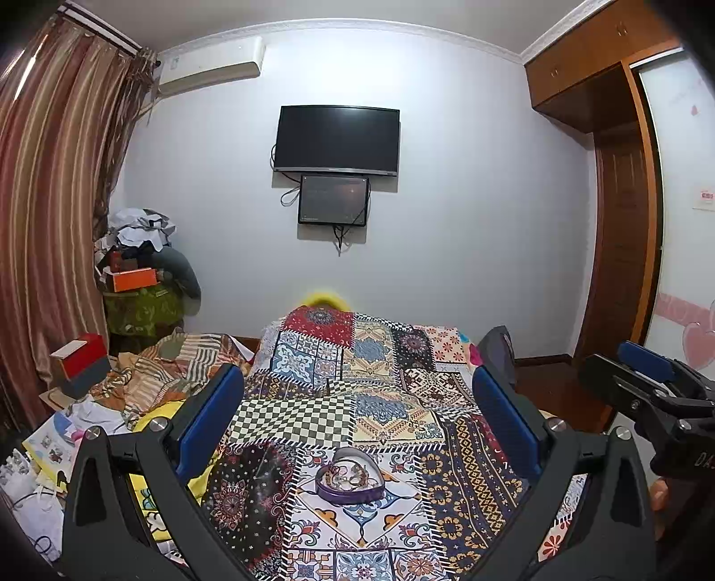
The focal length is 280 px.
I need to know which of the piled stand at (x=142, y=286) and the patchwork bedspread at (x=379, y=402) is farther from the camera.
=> piled stand
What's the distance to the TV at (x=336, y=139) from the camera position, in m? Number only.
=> 1.422
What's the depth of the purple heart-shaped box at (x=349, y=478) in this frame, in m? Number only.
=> 0.332
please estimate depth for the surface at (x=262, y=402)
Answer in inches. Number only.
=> 21.0
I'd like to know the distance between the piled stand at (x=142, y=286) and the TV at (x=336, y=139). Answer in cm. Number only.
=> 139.4
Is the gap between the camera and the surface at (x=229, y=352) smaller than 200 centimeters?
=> yes
